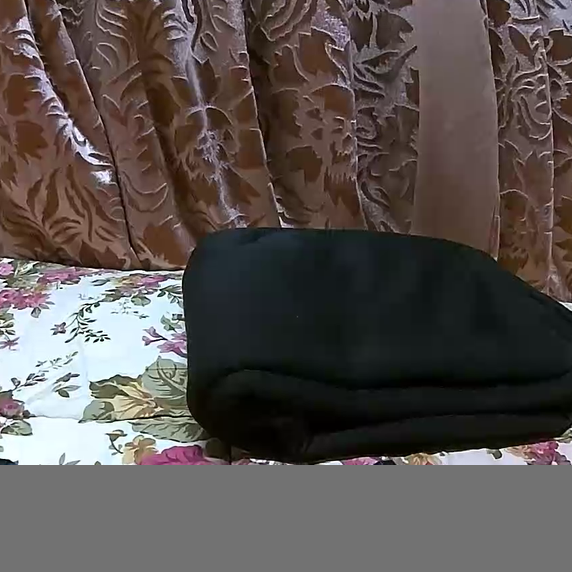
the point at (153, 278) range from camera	0.409 m
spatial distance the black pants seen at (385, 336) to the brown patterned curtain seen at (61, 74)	0.404 m
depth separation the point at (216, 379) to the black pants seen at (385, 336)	0.060 m
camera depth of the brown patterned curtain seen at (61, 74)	0.382 m
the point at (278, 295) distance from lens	0.241 m
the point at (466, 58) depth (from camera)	0.381 m
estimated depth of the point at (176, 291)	0.376 m
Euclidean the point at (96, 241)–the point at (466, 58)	0.466 m
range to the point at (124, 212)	0.451 m
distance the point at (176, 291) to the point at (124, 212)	0.137 m
